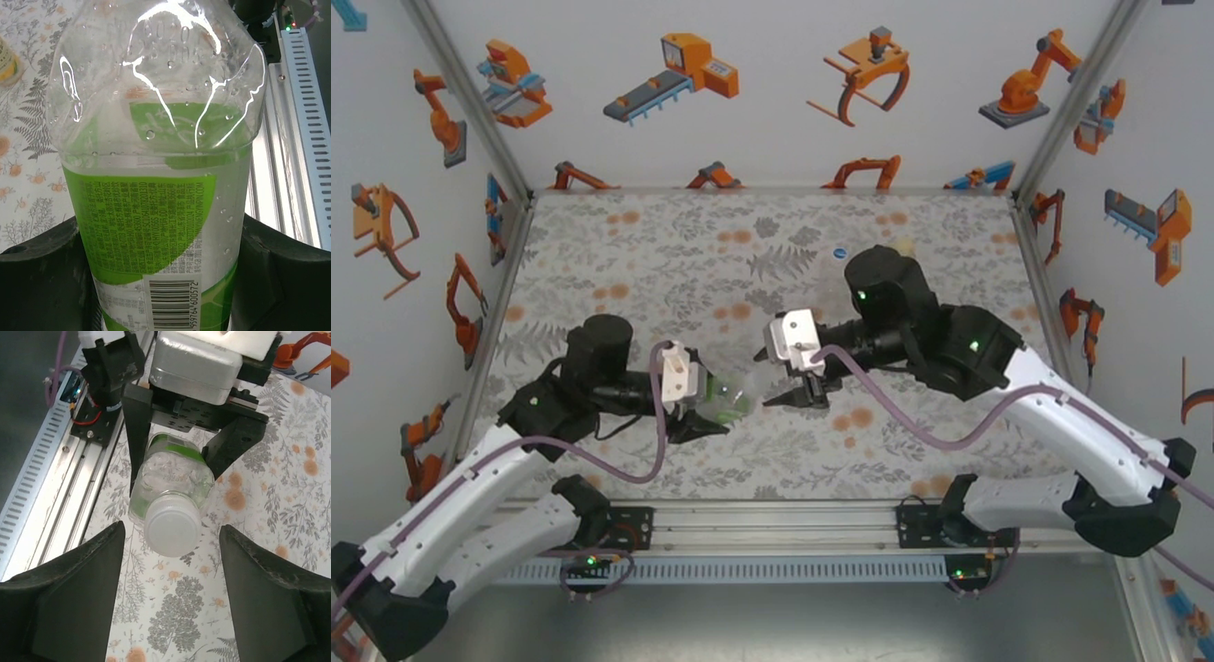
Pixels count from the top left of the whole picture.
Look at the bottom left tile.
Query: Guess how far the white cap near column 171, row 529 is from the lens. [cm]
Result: 15.1 cm
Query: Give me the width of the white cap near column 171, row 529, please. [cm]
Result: 3.2 cm
